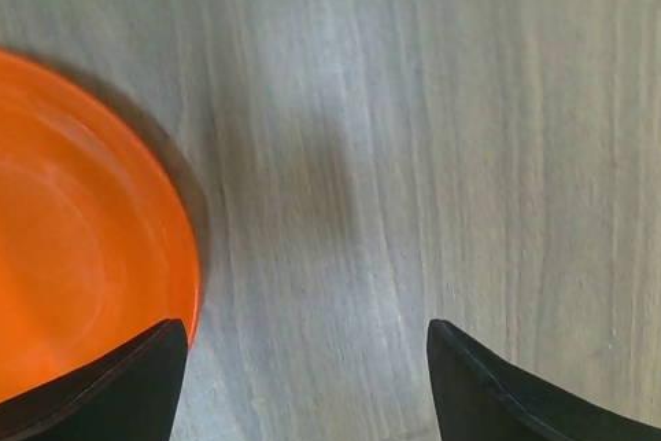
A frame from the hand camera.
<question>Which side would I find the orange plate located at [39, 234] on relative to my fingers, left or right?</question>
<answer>Left.</answer>
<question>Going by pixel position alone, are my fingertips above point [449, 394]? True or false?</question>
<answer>True.</answer>
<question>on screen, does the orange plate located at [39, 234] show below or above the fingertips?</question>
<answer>Above.</answer>
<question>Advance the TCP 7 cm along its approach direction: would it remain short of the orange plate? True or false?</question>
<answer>False.</answer>
